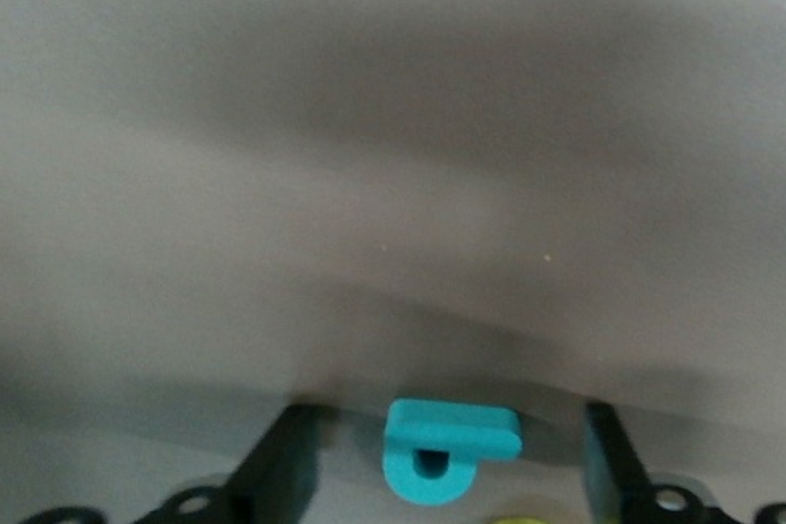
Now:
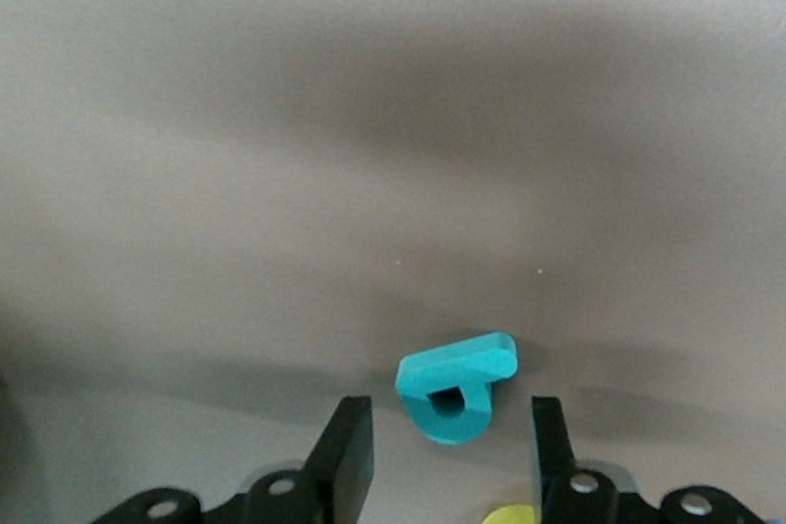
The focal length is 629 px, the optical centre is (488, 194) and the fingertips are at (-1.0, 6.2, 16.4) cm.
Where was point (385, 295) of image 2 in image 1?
[370, 304]
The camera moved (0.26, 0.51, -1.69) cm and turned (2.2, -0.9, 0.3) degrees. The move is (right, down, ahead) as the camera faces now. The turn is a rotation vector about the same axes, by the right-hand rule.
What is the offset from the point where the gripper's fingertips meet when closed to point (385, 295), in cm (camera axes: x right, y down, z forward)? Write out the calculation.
Match in image 1: (370, 304)
Lens distortion: small
With the camera's turn undone = (370, 304) rotated by (-2.2, 0.9, -0.3) degrees = (380, 329)
Disparity in y = 329 − 295 = 34 px
Pixels from centre = 329 − 194 = 135 px
Depth = (focal length × move down − pixels from centre × move ahead) / disparity = (629 × 0.51 − 135 × (-1.69)) / 34 = (320.79 − (-228.15)) / 34 = 548.94 / 34 = 16.1 cm
Right of the camera = (x − centre x) × depth / focal length = (385 − 488) × 16.1 / 629 = -2.6 cm
Down from the camera = (y − centre y) × depth / focal length = (295 − 194) × 16.1 / 629 = 2.6 cm
Offset = (right, down, depth) − fingertips = (-2.6, 2.6, 16.1) − (-1.0, 6.2, 16.4) = (-1.6, -3.6, -0.3) cm
Is that point where the fingertips would close? no
